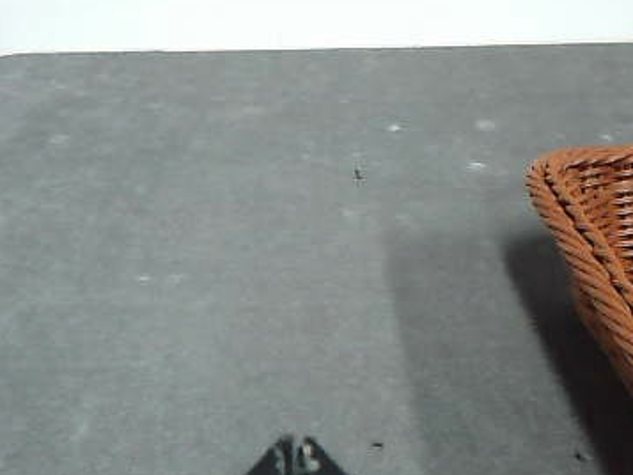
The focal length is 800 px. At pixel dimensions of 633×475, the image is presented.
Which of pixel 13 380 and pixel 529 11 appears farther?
pixel 529 11

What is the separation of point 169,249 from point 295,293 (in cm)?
8.1

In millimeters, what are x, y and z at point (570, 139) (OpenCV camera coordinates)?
(171, -66, 557)

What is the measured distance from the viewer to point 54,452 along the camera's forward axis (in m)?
0.29

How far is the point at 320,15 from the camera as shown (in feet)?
2.40

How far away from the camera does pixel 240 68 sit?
702 mm

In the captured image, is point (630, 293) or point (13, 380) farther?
point (13, 380)

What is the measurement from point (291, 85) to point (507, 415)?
41.1 centimetres

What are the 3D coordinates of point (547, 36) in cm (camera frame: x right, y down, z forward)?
(20.6, -18.0, 74.9)

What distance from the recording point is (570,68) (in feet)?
2.26

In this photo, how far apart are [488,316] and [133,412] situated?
0.543 feet

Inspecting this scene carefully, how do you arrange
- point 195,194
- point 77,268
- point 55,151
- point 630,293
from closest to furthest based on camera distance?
point 630,293 → point 77,268 → point 195,194 → point 55,151

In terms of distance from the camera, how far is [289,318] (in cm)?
36.9

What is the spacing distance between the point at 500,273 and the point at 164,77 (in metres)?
0.39

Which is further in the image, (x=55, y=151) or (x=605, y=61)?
(x=605, y=61)

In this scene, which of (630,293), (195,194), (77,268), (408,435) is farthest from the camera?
(195,194)

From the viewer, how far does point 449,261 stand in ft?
1.36

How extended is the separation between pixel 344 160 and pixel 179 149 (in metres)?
0.11

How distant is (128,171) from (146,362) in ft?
0.67

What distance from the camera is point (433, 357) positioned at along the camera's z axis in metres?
0.34

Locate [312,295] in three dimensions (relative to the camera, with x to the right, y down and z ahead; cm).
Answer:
(-0.2, 2.8, 38.6)

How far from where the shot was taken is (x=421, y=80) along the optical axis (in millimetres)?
668

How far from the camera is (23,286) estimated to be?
0.39 m
